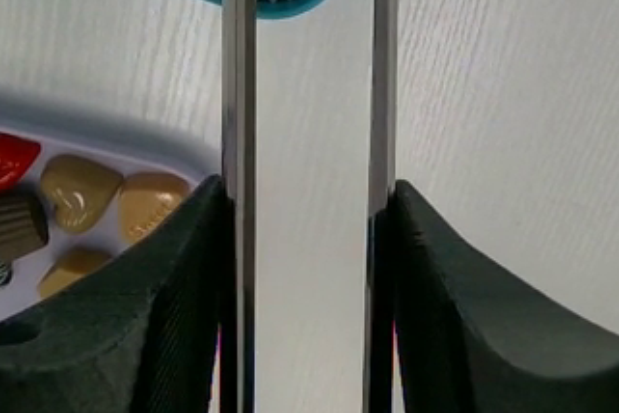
(1) Tell me if the rounded tan chocolate seen at (153, 195) is further right than the fingers.
Solution: No
(2) i need the depth for the rounded tan chocolate seen at (153, 195)
(Unit: inches) Round it. Number only.
Solution: 11
